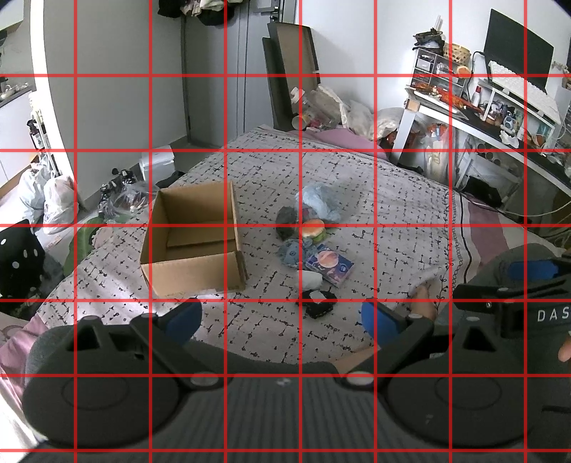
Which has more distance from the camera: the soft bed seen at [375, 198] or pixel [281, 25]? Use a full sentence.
Measured from the camera, the farther of pixel [281, 25] and the soft bed seen at [375, 198] is pixel [281, 25].
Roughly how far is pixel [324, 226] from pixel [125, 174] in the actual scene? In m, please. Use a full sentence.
The real-world distance between pixel [324, 226] and pixel [125, 174] is approximately 1.268 meters.
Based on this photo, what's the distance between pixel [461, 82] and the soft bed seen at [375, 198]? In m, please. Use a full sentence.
From pixel [461, 82] to the soft bed seen at [375, 198] it is 0.722 meters.
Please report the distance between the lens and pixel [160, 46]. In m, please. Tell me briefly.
The distance between the lens and pixel [160, 46] is 1.171 meters.
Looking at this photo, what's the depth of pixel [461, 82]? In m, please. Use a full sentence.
Relative to the camera, pixel [461, 82] sits at a depth of 0.741 meters.
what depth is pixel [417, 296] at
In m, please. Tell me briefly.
Measured from the camera, pixel [417, 296] is 0.415 meters away.
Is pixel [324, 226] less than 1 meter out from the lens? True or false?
true
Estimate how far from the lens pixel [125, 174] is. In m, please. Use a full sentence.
By my estimate, pixel [125, 174] is 1.267 meters from the camera.
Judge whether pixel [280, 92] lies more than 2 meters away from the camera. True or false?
false
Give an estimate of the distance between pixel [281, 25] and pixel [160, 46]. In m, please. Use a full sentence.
Measured in 3D, the distance from pixel [281, 25] to pixel [160, 46] is 0.889 meters.
